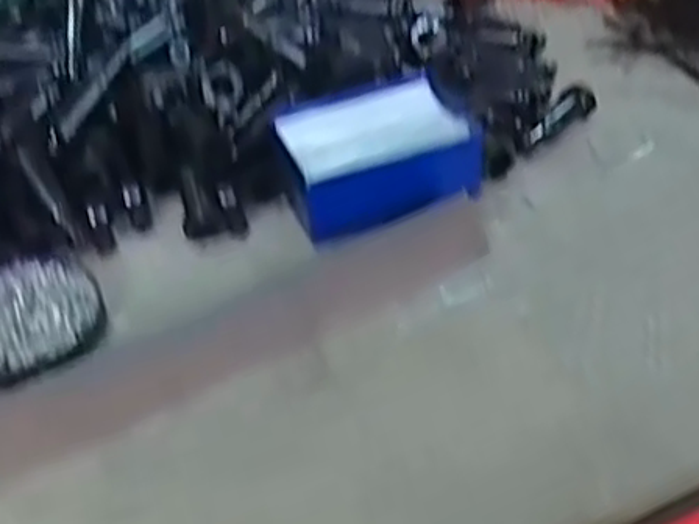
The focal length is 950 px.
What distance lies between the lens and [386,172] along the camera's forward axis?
535 millimetres

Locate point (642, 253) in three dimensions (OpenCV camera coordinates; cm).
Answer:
(15.8, -0.5, 51.1)

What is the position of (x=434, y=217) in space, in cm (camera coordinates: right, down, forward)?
(4.8, -2.5, 53.8)

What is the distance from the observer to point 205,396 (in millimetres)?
459

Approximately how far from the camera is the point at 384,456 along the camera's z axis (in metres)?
0.423

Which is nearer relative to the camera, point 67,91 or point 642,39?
point 67,91

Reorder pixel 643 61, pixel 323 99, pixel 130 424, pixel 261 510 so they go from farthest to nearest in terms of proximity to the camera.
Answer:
pixel 643 61 → pixel 323 99 → pixel 130 424 → pixel 261 510

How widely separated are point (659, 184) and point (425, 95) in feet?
0.493

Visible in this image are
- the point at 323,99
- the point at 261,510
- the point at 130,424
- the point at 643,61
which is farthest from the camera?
the point at 643,61

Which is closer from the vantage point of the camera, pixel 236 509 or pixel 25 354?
pixel 236 509

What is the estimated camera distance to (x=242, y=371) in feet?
1.541

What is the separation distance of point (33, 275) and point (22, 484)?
0.139m

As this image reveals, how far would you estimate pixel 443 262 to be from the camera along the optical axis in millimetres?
522

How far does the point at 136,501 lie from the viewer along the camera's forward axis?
41.3 centimetres

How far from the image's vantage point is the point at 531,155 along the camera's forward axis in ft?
1.973

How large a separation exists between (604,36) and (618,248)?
0.905 ft

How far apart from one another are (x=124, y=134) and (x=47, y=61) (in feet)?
0.258

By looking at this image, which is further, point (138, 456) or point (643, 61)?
point (643, 61)

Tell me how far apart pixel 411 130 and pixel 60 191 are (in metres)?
0.207

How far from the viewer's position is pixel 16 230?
0.538 meters

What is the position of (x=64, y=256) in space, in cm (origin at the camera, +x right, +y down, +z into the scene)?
(-16.2, -0.3, 53.8)

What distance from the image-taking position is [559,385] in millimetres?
451

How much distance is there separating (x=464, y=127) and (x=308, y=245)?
117mm
